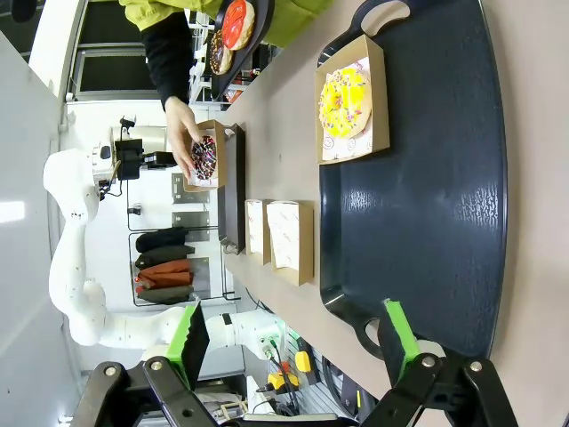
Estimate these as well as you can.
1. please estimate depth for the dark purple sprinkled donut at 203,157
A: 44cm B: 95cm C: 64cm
C
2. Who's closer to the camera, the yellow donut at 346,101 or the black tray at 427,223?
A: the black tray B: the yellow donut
A
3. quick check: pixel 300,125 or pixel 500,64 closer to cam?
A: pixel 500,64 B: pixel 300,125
A
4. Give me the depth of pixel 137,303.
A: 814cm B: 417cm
B
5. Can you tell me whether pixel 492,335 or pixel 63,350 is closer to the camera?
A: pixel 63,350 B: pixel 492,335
B
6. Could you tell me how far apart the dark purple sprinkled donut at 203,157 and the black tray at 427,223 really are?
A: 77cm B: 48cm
B
